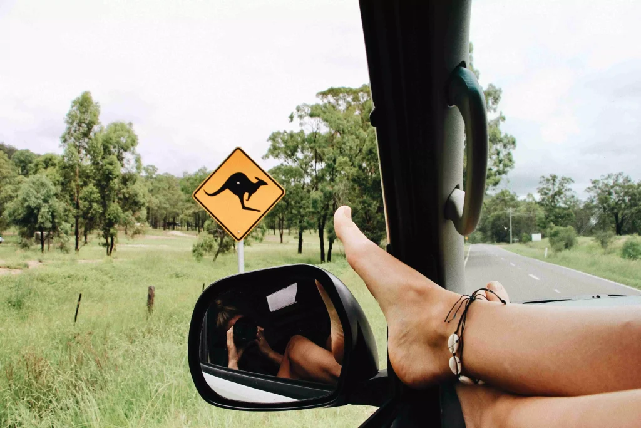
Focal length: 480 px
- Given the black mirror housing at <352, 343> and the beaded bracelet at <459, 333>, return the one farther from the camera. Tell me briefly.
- The black mirror housing is more distant.
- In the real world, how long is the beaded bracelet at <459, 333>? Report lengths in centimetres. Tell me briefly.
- Probably 8.1 cm.
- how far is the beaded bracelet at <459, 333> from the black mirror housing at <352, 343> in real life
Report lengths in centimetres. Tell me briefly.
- ~15.4 cm
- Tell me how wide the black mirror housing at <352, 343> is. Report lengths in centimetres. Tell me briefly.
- About 23.2 cm across.
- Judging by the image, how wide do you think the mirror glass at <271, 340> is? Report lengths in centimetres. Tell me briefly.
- Roughly 17.3 cm.
